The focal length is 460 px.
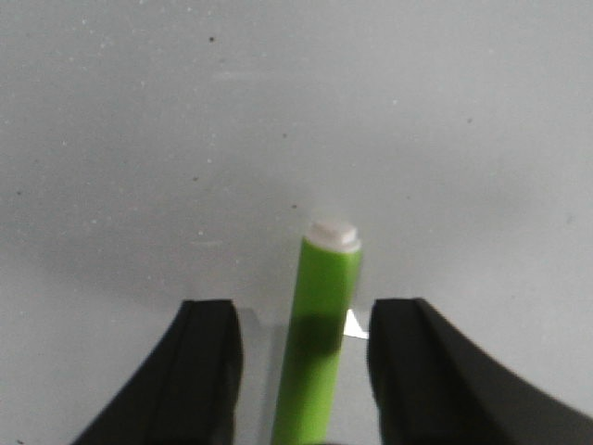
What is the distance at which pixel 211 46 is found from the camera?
116mm

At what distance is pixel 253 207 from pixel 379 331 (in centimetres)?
4.8

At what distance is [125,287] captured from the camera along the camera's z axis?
0.131 meters

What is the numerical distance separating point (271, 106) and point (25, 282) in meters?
0.085

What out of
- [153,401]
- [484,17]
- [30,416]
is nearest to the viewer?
[153,401]

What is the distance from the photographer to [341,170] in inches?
4.90

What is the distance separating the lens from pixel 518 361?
14.0 cm

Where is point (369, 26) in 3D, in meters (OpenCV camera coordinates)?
(0.019, -0.047, 0.116)

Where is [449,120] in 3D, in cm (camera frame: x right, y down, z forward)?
(4.2, -2.4, 12.2)

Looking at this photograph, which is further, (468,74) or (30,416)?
(30,416)

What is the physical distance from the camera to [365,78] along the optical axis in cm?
11.9

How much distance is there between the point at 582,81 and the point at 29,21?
0.465 feet

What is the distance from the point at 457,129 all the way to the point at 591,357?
0.273ft

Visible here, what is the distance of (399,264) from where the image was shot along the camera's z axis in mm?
131

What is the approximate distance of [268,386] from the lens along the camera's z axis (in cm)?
14.0

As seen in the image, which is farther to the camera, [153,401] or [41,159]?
[41,159]

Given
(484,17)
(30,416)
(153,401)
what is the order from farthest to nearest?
(30,416) → (484,17) → (153,401)

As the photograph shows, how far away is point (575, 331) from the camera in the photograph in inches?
5.43

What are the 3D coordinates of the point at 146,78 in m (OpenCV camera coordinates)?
(-0.038, -0.034, 0.118)

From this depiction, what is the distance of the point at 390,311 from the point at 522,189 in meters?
0.055

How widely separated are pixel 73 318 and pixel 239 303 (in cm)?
4.8

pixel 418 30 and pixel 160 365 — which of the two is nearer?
pixel 160 365

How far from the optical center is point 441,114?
122mm
